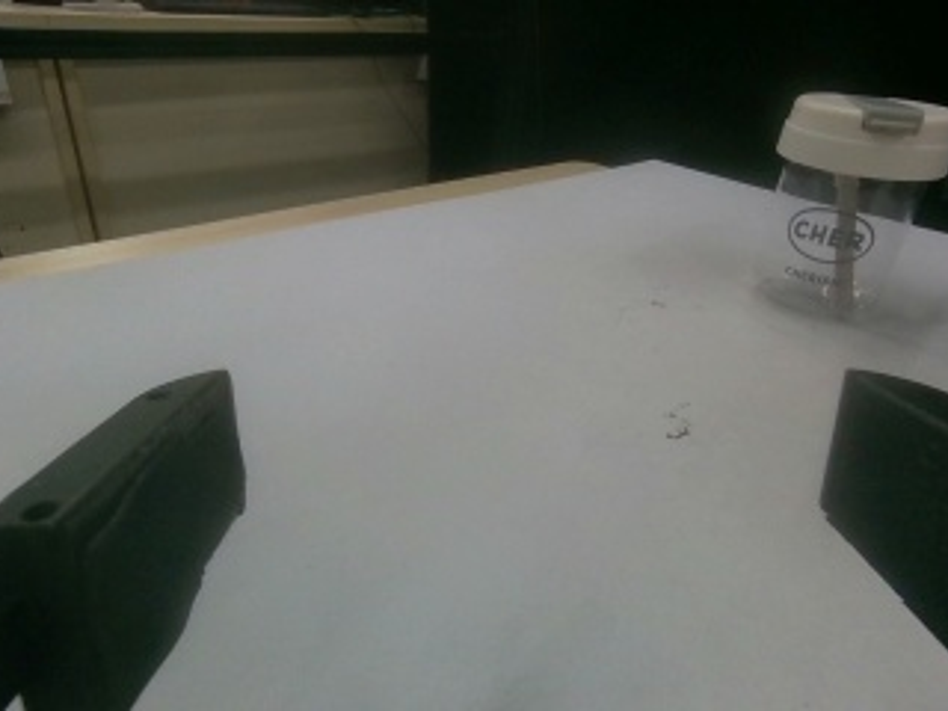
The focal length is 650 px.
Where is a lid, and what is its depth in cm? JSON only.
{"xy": [887, 140], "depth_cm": 31.5}
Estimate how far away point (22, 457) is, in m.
0.232
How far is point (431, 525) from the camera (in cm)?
20.8
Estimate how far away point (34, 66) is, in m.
1.214
